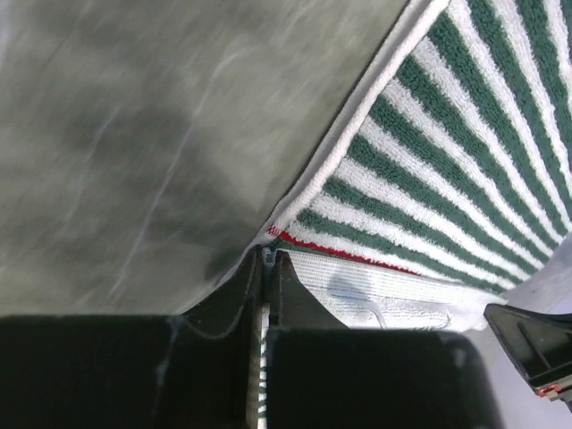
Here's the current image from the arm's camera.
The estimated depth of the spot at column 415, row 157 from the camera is 16.5 cm.
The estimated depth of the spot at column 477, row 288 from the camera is 32.2 cm.
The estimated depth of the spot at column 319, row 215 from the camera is 15.4 cm.
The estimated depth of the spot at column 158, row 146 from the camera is 10.6 cm.
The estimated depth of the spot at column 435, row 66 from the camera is 13.8 cm.
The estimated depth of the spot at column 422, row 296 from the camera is 26.2 cm.
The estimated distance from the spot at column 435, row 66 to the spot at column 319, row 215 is 7.6 cm.
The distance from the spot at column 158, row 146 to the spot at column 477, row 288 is 31.9 cm.
